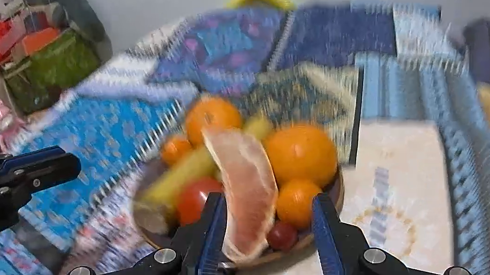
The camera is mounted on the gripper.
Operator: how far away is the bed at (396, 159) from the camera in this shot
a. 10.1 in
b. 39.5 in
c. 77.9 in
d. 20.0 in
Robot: a.
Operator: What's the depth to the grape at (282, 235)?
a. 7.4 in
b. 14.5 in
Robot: a.
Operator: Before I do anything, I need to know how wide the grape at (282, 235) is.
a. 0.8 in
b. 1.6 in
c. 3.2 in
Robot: a.
